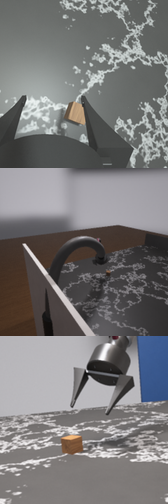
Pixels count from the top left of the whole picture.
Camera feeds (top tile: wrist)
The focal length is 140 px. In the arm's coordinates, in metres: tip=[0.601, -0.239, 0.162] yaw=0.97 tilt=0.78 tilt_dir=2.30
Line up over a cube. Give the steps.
Cube: pixel (75, 113)
Spot straight below the gripper: (45, 102)
Gap right in the image: about 0.048 m
Gap up in the image: about -0.019 m
Image right, in the arm's axes = (cos(yaw), sin(yaw)) = (cos(0.97), sin(0.97)) = (0.565, 0.825)
Image up, in the arm's axes = (-sin(yaw), cos(yaw)) = (-0.825, 0.565)
Move = gap right * image right + gap up * image up = 0.048 * (0.565, 0.825) + (-0.019) * (-0.825, 0.565) = (0.043, 0.029) m
New position = tip + move = (0.601, -0.239) + (0.043, 0.029) = (0.644, -0.210) m
Distance to move = sqrt(0.043^2 + 0.029^2) = 0.052 m
Lined up to begin with (within 0.02 m)? 0.052 >= 0.02, so no
